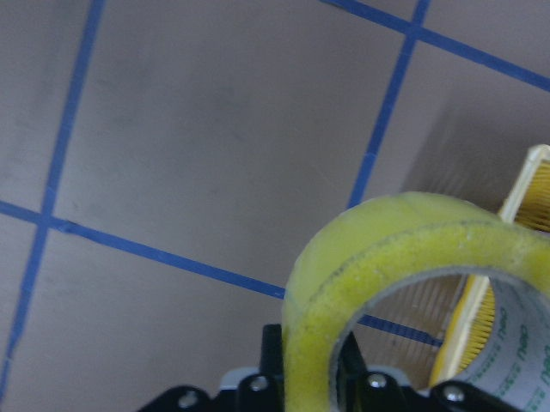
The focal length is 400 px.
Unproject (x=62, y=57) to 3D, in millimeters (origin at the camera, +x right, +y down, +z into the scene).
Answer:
(-167, -115, 310)

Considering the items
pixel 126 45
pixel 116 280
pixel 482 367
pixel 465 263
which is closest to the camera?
pixel 465 263

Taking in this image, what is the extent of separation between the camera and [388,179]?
33.8cm

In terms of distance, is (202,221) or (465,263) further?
(202,221)

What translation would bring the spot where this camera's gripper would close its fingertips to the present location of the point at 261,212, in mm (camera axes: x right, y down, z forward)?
(-25, -52, 177)

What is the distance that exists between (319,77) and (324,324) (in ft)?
0.79

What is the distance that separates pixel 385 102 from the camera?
0.33m

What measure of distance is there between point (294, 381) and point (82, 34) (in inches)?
11.92

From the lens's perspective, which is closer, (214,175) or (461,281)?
(214,175)

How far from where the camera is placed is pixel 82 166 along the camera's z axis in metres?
0.32

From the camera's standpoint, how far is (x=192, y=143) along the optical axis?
1.068ft

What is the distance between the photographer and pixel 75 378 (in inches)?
13.85

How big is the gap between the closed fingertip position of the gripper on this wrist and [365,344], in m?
0.22

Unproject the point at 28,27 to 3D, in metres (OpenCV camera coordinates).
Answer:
(-0.191, -0.137, 0.305)

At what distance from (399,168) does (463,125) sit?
0.06 meters

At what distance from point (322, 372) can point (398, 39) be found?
0.916 feet

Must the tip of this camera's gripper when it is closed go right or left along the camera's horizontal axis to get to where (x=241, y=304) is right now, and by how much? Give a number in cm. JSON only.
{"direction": "left", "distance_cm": 4.3}

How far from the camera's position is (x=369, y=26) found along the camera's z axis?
1.041 feet

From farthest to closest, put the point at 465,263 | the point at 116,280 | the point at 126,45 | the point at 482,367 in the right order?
the point at 116,280 → the point at 126,45 → the point at 482,367 → the point at 465,263

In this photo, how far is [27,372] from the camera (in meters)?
0.35

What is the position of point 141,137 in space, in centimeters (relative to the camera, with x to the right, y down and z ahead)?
(-10.9, -5.5, 32.3)

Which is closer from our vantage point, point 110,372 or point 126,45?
point 126,45

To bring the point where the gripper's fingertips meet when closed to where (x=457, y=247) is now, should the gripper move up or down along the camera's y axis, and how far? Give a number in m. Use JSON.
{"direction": "up", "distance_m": 0.045}

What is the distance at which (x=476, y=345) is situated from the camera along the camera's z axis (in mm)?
352

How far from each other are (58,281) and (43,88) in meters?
0.16

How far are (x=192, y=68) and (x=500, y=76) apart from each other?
252 mm

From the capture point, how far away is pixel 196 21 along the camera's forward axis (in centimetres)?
31.0
